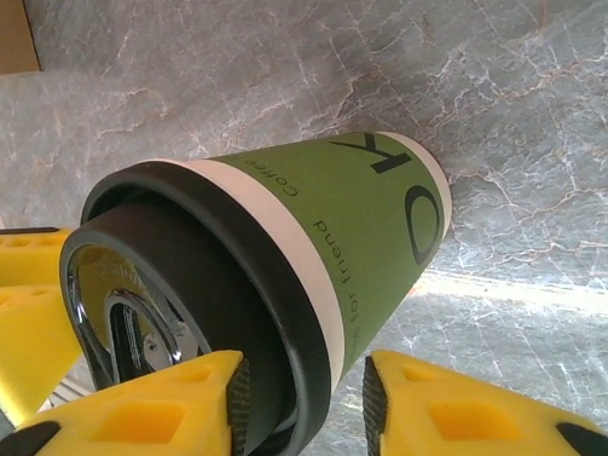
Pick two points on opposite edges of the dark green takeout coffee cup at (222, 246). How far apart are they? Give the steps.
Actual span ≈ 8.6 cm
Opposite edges: (101, 183), (378, 328)
Apparent span = √((378 - 101)² + (328 - 183)²) = 313 px
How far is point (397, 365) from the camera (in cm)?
8.1
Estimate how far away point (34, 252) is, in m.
0.18
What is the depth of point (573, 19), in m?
0.15
